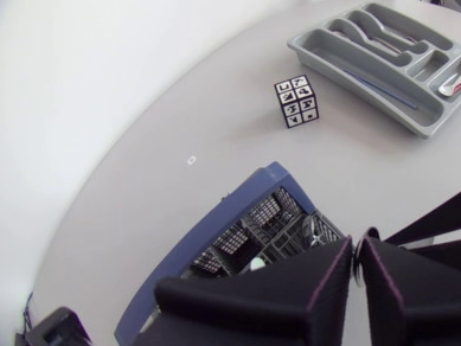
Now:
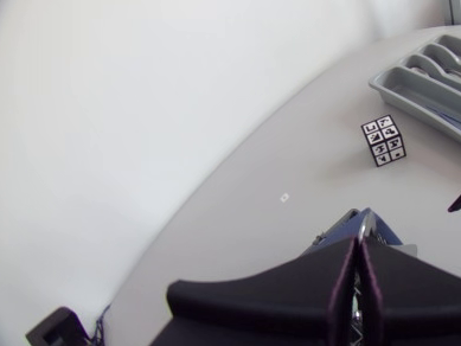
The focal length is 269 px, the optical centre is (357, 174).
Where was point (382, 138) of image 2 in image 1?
[295, 97]
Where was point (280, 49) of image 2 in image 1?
[201, 4]
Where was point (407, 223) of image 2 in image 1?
[317, 187]
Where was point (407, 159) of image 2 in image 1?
[319, 121]
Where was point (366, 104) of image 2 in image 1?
[282, 64]
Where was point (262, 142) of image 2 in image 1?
[172, 102]
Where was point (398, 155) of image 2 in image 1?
[311, 117]
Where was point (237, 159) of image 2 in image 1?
[146, 121]
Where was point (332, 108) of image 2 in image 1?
[246, 67]
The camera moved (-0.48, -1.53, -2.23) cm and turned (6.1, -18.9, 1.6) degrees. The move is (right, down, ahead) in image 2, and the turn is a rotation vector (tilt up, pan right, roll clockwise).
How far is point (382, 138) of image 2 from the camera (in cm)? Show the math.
Same point in image 1: (295, 97)
Lens distortion: small
With the camera's turn undone = (295, 97) rotated by (-6.1, 18.9, -1.6) degrees = (384, 129)
Parallax in y = 129 - 138 = -9 px, too small to triangulate
Depth by eye: about 46.5 cm
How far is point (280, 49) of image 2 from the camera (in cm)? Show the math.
Same point in image 1: (201, 4)
Lens distortion: too large to triangulate
Depth by eye: about 66.0 cm
